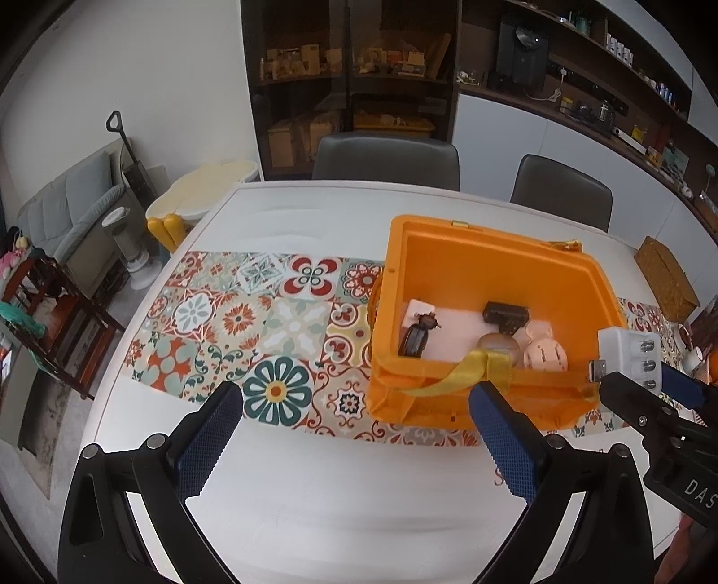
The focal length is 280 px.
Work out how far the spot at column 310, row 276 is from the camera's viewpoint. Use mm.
Relative to the camera, the spot at column 310, row 276 sits at a depth of 445 millimetres.

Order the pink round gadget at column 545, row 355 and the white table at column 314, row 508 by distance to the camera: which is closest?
Of the white table at column 314, row 508 and the pink round gadget at column 545, row 355, the one nearer the lens is the white table.

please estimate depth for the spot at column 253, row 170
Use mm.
The spot at column 253, row 170 lies at roughly 1294 millimetres from the camera.

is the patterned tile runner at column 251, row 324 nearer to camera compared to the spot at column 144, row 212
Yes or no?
yes

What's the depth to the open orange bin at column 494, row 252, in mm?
The open orange bin at column 494, row 252 sits 294 millimetres from the camera.

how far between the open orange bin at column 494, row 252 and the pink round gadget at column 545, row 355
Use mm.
Taking depth into account, the open orange bin at column 494, row 252 and the pink round gadget at column 545, row 355 are 151 millimetres apart.

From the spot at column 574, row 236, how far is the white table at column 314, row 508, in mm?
distance from the spot at column 574, row 236 to the white table at column 314, row 508 is roughly 804 millimetres

